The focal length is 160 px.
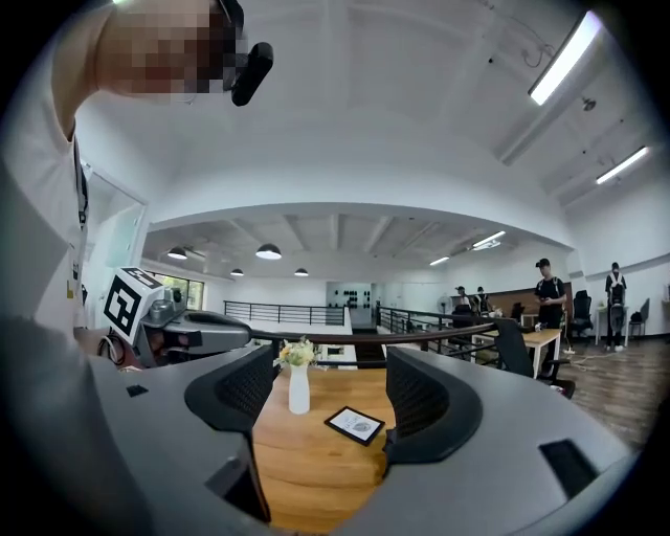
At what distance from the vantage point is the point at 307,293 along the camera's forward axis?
6908 mm

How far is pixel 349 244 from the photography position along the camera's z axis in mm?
6235

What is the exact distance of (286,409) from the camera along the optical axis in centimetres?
55.8

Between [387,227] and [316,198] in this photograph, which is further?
[387,227]

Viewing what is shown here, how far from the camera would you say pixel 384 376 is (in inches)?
36.17

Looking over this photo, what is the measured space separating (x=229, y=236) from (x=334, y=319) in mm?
5288

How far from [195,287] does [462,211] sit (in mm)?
8545

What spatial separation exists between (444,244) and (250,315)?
28.086 ft

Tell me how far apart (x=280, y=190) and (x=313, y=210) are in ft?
1.294

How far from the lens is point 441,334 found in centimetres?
118.3

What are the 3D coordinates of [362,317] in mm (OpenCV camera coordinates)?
(1271, 2273, 7001)

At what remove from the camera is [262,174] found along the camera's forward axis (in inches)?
58.04

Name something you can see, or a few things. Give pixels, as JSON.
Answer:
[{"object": "table", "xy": [304, 461]}]

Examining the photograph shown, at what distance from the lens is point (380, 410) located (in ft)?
1.869

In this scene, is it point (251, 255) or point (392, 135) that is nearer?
point (392, 135)

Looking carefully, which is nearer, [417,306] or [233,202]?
[233,202]

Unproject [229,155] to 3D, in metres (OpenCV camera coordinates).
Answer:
(-1.342, -1.440, 1.554)

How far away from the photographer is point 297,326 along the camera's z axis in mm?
6551
